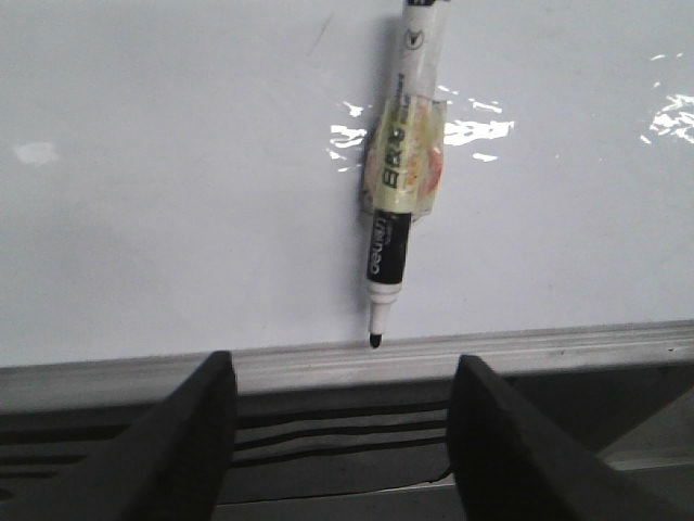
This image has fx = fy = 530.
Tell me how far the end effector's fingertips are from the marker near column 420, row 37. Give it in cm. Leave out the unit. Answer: 12.6
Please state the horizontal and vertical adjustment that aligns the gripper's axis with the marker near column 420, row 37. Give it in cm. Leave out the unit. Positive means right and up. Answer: (2.7, 7.2)
